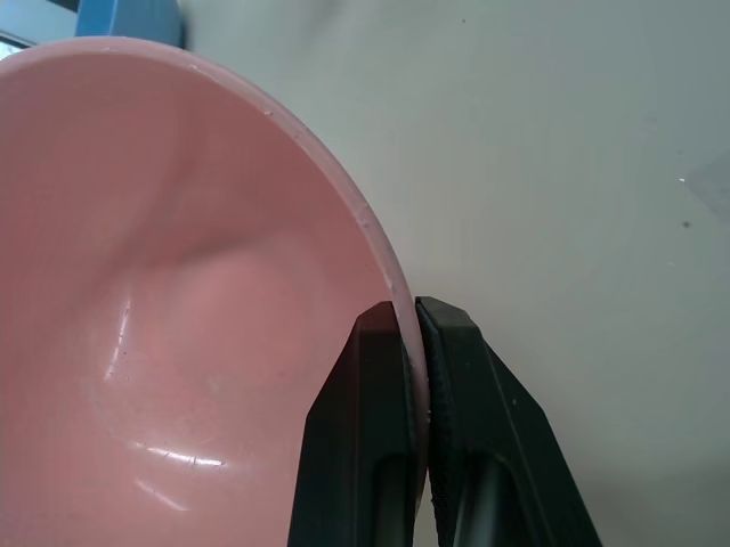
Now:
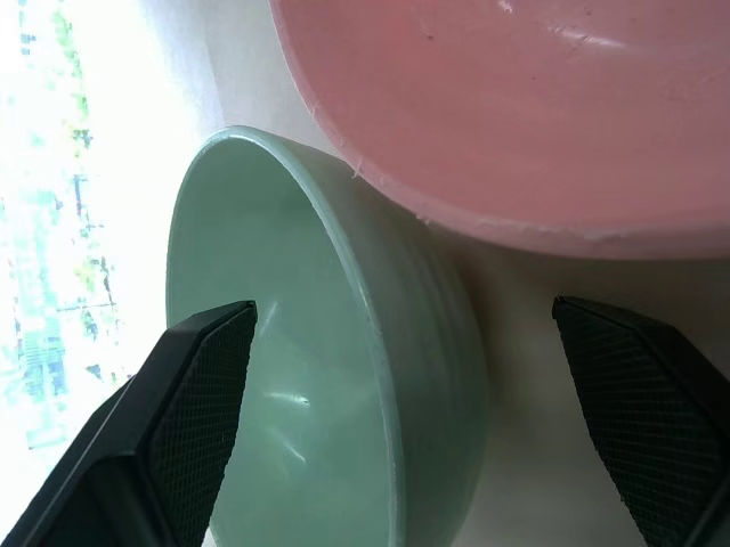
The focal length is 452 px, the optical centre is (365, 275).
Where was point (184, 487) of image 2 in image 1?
on the gripper
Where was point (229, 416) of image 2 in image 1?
on the gripper
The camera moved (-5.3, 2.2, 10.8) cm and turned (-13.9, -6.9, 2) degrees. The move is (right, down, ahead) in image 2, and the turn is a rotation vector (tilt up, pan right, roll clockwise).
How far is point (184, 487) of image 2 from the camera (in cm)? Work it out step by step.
In image 1: it moves with the camera, so can't triangulate
Depth by eye ~ 6.6 cm
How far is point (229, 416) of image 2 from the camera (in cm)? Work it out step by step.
In image 1: it moves with the camera, so can't triangulate
Depth by eye ~ 8.6 cm
